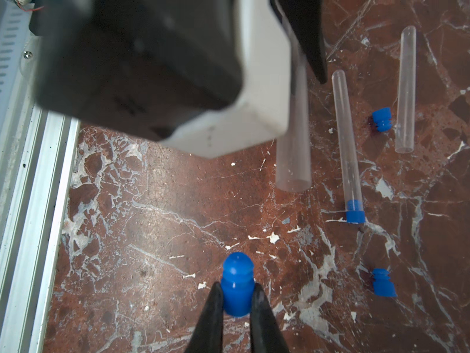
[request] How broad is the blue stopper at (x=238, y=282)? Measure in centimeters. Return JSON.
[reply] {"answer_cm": 1.5}
